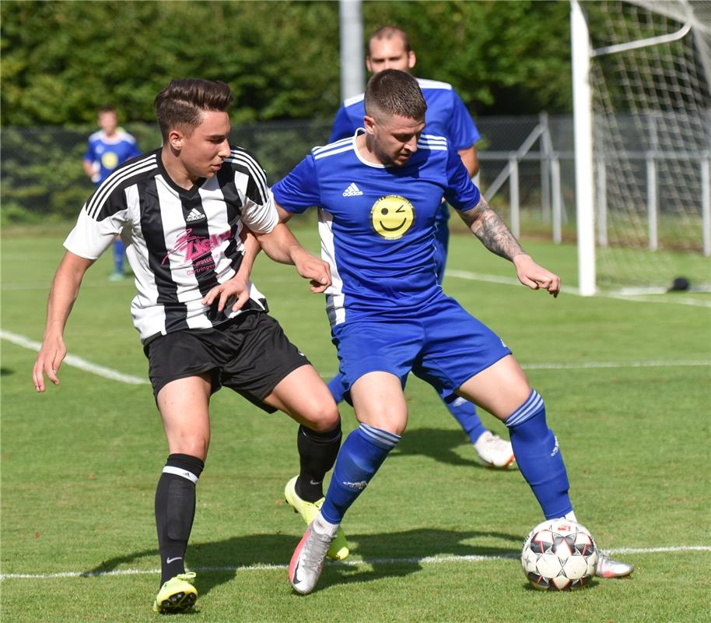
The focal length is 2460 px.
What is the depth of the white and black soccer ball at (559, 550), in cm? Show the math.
Edge pixels: (520, 555), (598, 555)
True size ≈ 30.4 cm
Apparent size = 598 - 520 = 78 px
Depth = focal length × true size / apparent size = 2460 × 30.4 / 78 = 958.8 cm
